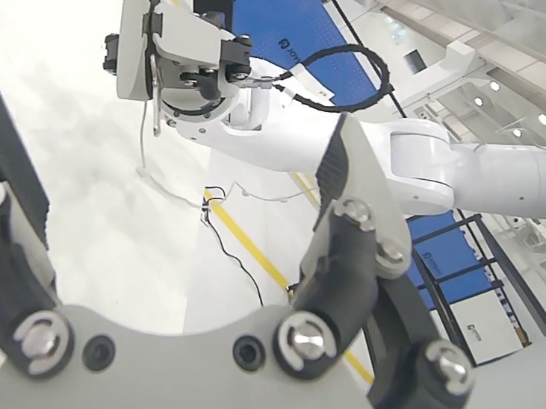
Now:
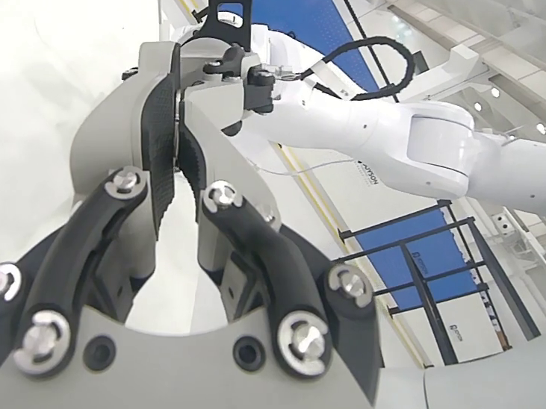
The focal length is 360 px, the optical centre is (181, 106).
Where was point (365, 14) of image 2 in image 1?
[358, 17]
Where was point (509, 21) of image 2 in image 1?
[502, 14]
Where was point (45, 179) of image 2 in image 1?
hidden
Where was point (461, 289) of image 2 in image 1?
[476, 287]
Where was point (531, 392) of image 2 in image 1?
[538, 397]
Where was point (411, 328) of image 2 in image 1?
hidden
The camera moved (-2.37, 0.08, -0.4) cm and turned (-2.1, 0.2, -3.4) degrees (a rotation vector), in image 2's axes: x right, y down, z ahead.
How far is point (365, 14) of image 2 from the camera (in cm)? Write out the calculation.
Same point in image 1: (358, 17)
Lens distortion: small
Without the rotation = (358, 17) rotated by (2.1, -0.2, 3.4) degrees = (363, 14)
Disparity in x = 363 - 365 = -2 px, too small to triangulate
Estimated depth: about 580.3 cm
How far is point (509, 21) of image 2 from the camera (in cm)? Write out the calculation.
Same point in image 1: (502, 14)
Lens distortion: too large to triangulate
Estimated depth: about 444.7 cm
